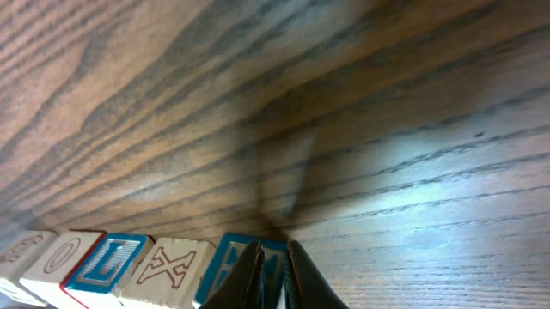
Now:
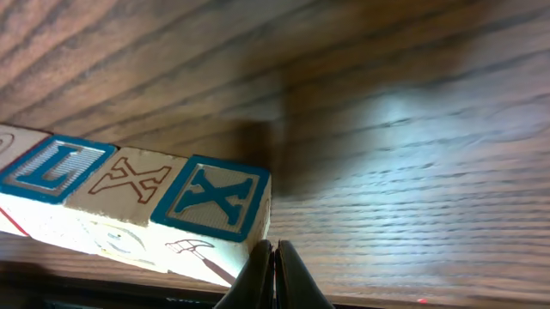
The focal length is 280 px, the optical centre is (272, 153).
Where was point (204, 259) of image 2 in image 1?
out of view
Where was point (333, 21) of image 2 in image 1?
[278, 182]
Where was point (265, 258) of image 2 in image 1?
on the gripper
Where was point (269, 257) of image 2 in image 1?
on the gripper
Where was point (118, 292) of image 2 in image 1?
out of view
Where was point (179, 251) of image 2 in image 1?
out of view
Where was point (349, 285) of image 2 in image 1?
out of view
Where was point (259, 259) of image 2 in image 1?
on the gripper
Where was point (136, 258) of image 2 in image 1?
out of view
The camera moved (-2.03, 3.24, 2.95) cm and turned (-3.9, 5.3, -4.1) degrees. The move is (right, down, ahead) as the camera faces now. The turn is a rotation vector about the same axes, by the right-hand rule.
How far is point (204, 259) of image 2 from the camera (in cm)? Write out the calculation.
In image 1: out of view, so can't triangulate
Depth by eye ≈ 8.8 cm
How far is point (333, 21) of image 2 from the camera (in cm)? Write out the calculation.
In image 1: (278, 182)
Lens distortion: small
Without the rotation = (278, 182) rotated by (3.9, -5.3, 4.1) degrees = (251, 162)
Disparity in y = 162 - 21 = 141 px
Pixels from centre = 162 - 153 = 9 px
Depth = (focal length × move down - pixels from centre × move ahead) / disparity = (280 × 3.24 - 9 × 2.95) / 141 = (907.2 - 26.55) / 141 = 880.65 / 141 = 6.2 cm
